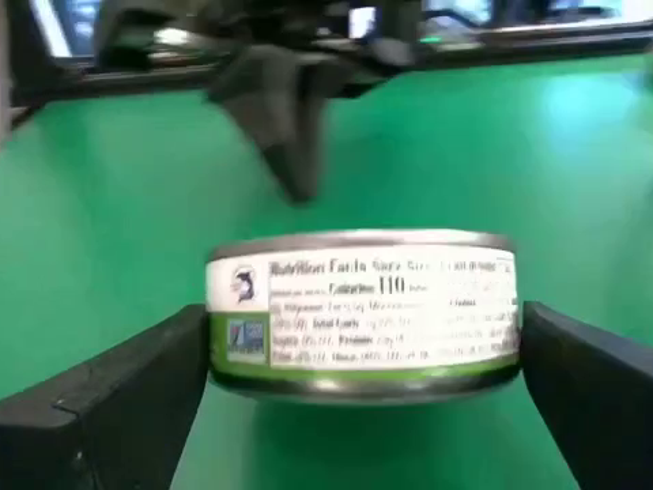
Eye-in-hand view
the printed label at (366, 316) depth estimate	0.085 m.
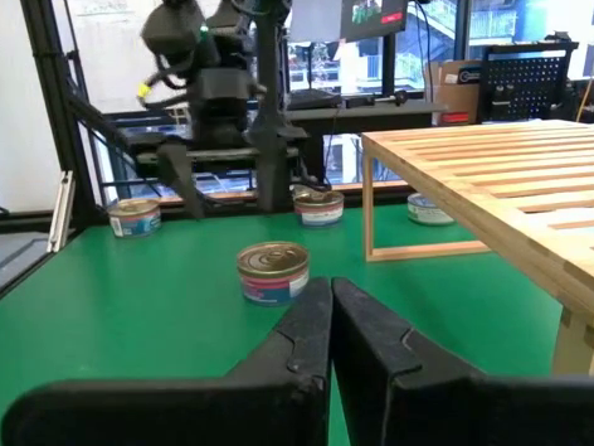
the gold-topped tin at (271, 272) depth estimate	0.445 m.
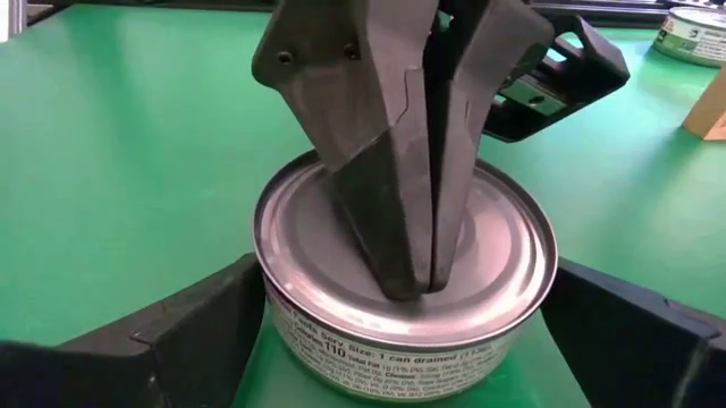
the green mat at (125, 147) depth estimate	0.204 m.
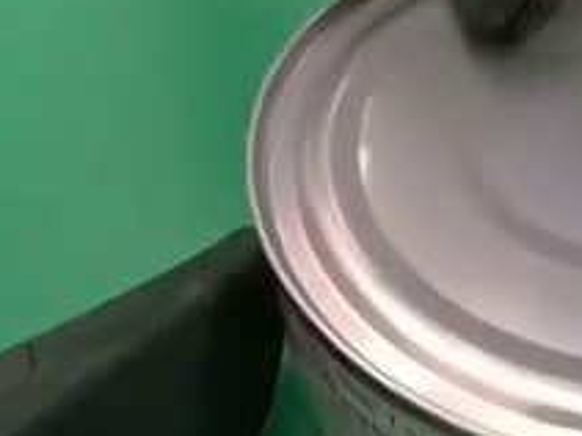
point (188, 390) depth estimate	0.090 m.
